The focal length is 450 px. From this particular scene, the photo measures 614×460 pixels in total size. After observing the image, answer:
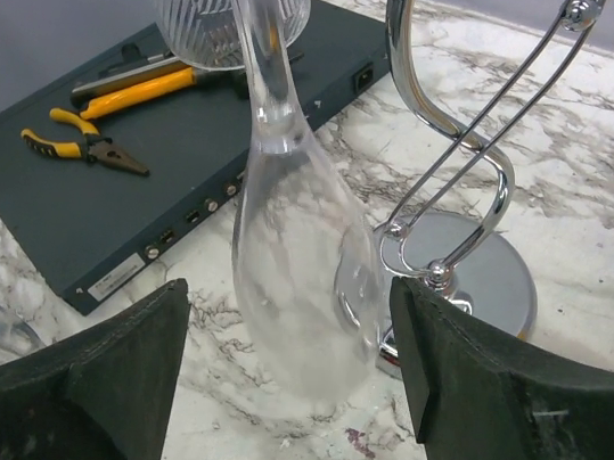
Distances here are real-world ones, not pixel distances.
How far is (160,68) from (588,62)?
47.8 cm

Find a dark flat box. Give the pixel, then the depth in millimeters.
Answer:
(91, 230), 388 millimeters

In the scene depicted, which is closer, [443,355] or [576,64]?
[443,355]

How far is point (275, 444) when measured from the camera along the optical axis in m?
0.307

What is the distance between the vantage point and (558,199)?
39.3cm

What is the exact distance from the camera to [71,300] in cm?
36.5

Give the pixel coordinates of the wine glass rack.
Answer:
(477, 183)

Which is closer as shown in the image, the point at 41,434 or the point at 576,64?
the point at 41,434

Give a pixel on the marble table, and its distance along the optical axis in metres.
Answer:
(580, 126), 0.440 metres

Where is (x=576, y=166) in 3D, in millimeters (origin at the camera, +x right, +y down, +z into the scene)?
(252, -59, 412)

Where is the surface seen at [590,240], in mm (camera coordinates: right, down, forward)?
(235, 9, 366)

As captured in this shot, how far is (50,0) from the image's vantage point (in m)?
0.540

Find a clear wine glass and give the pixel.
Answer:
[296,252]

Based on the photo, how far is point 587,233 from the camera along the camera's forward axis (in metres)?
0.369

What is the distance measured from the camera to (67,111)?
47.4 cm

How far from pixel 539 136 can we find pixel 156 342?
43.9 centimetres

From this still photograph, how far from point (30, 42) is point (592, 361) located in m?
0.673

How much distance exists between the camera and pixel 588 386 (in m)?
0.059

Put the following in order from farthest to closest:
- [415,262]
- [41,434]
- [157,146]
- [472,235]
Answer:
1. [157,146]
2. [415,262]
3. [472,235]
4. [41,434]

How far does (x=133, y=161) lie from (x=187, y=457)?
264 millimetres

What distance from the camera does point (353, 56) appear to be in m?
0.483
